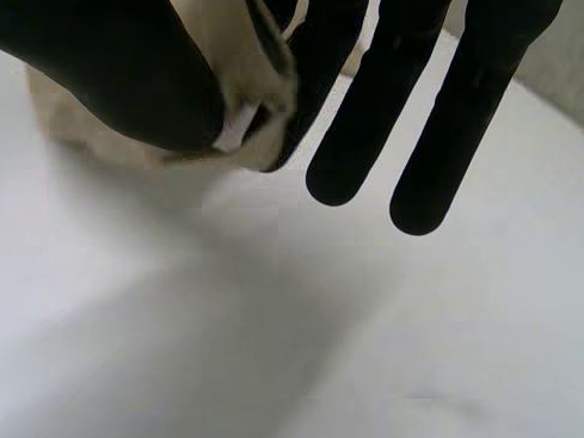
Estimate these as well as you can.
Input: How far is it from the point at (485, 297) over to the point at (361, 436) (centimetres)? Number only.
Output: 13.2
Input: Which one is less deep in the scene, the point at (393, 276) or the point at (178, 302)?
Output: point at (178, 302)
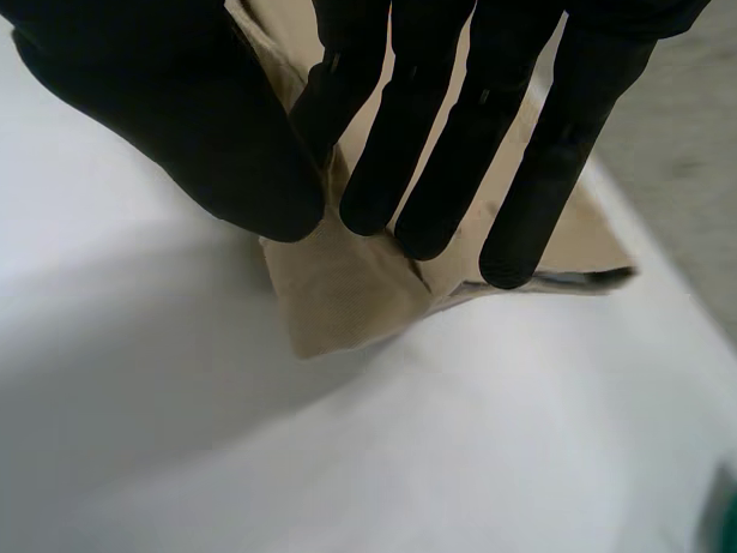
Input: How far is it from the point at (458, 347) over to the point at (233, 416) (centimetres)? Number only.
Output: 13.4
Input: Which one is less deep in the scene, the point at (458, 347) or the point at (669, 510)?
Output: point at (458, 347)
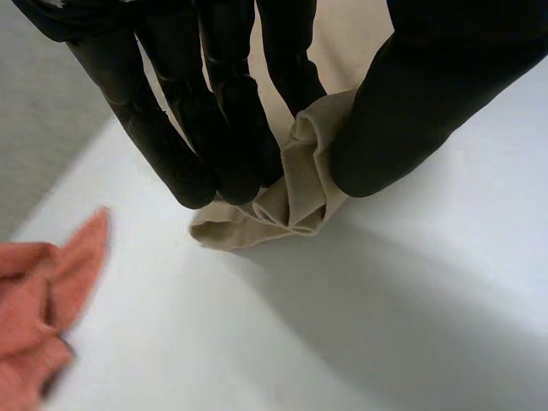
Input: How far is it from the point at (434, 214) over to the point at (458, 297) (centimetres)? Number only.
Output: 4.7
Input: Which one is less deep in the scene, the point at (428, 259) or the point at (300, 300)?
Output: point at (428, 259)
